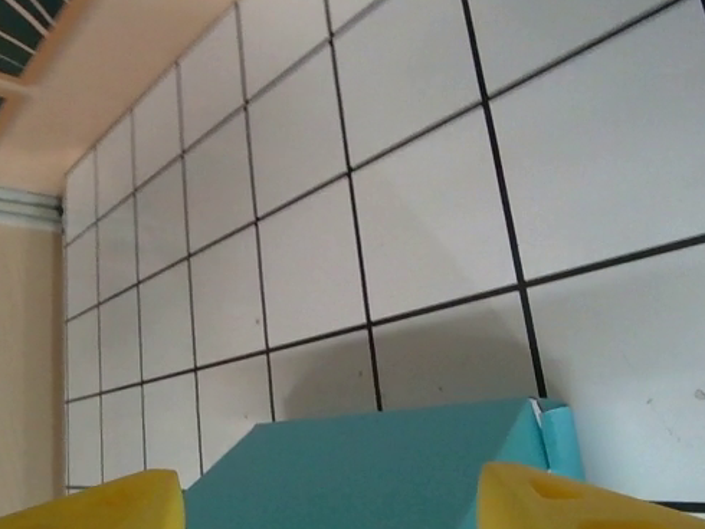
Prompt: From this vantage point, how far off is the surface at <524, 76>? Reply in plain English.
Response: The surface at <524, 76> has a depth from the camera of 11.4in.

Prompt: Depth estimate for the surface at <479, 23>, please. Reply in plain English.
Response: The camera depth at the surface at <479, 23> is 12.3in.

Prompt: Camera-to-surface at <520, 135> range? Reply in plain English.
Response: The surface at <520, 135> sits 11.4in from the camera.

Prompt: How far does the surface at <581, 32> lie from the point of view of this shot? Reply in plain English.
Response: The surface at <581, 32> has a depth from the camera of 10.7in.

